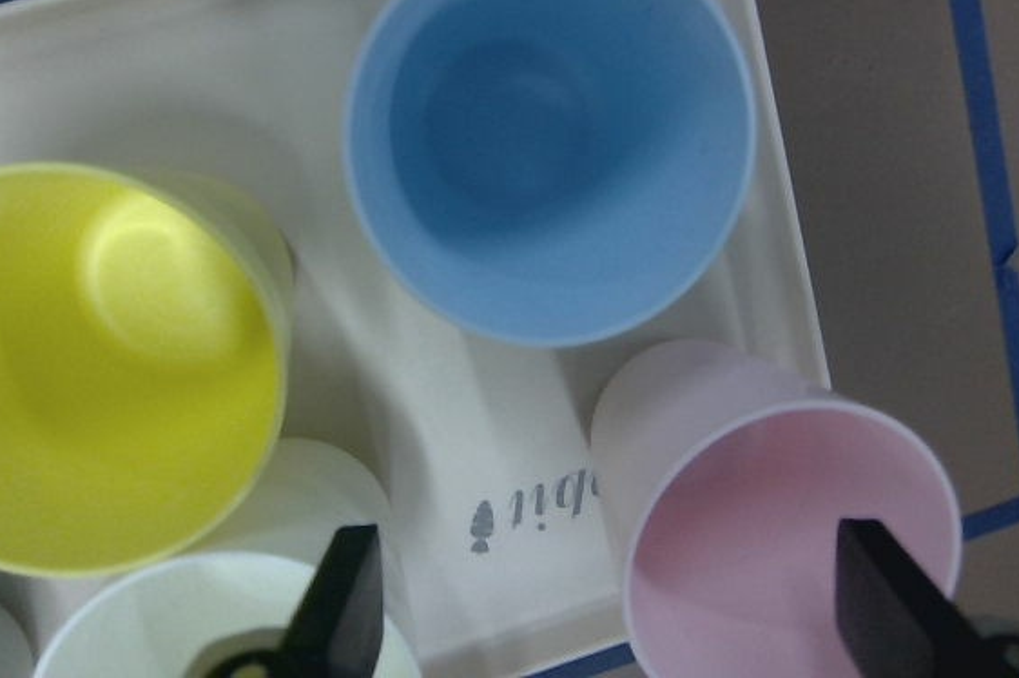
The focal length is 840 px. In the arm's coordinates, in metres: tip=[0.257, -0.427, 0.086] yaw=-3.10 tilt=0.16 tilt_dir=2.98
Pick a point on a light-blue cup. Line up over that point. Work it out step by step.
Light-blue cup: at (553, 135)
Going straight down, the gripper lands at: (536, 397)
Error right in the image ≈ 0.006 m
Error up in the image ≈ 0.077 m
Image right, in the arm's axes = (cos(yaw), sin(yaw)) = (cos(-3.10), sin(-3.10)) = (-0.999, -0.042)
Image up, in the arm's axes = (-sin(yaw), cos(yaw)) = (0.042, -0.999)
Move = error right * image right + error up * image up = 0.006 * (-0.999, -0.042) + 0.077 * (0.042, -0.999) = (-0.003, -0.077) m
Goal = tip + move = (0.257, -0.427) + (-0.003, -0.077) = (0.254, -0.504) m
Distance to move = sqrt((-0.003)^2 + (-0.077)^2) = 0.077 m
Lined up before the move (within 0.02 m)? 0.077 >= 0.02, so no
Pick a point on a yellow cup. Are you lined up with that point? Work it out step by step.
Yellow cup: at (109, 372)
Going straight down, the gripper lands at: (536, 397)
Error right in the image ≈ -0.110 m
Error up in the image ≈ 0.022 m
Image right, in the arm's axes = (cos(yaw), sin(yaw)) = (cos(-3.10), sin(-3.10)) = (-0.999, -0.042)
Image up, in the arm's axes = (-sin(yaw), cos(yaw)) = (0.042, -0.999)
Move = error right * image right + error up * image up = -0.110 * (-0.999, -0.042) + 0.022 * (0.042, -0.999) = (0.111, -0.017) m
Goal = tip + move = (0.257, -0.427) + (0.111, -0.017) = (0.368, -0.444) m
Distance to move = sqrt(0.111^2 + (-0.017)^2) = 0.112 m
Lined up (within 0.02 m)? 0.112 >= 0.02, so no
